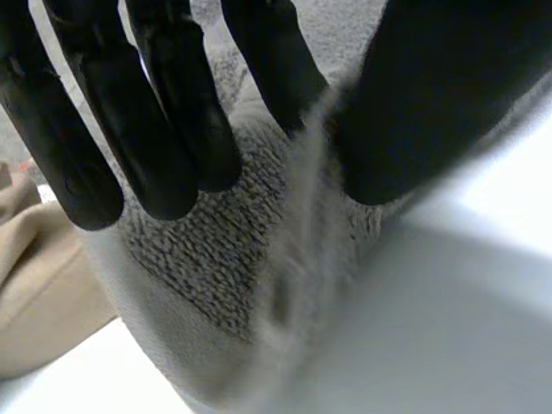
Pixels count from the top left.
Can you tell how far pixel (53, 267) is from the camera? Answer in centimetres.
Close to 22.6 centimetres.
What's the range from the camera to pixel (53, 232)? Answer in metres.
Depth: 0.234 metres.
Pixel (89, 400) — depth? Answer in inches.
Depth: 7.8 inches.
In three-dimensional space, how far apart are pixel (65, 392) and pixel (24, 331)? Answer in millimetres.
roughly 36 millimetres
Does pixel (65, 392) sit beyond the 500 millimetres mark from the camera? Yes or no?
no
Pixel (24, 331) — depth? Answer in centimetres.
22.3 centimetres or so.
